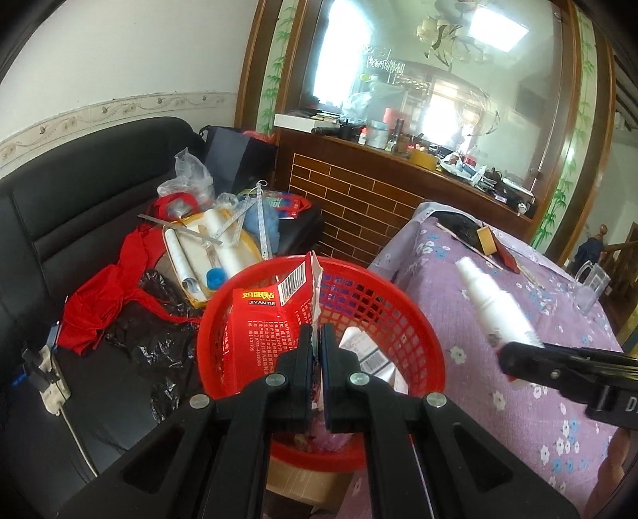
Please determine how far apart point (x=152, y=355) and the flattened red cardboard medicine box at (x=270, y=307) are. Measure in inches.
Answer:
About 19 inches.
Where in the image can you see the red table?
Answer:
Can't see any red table.
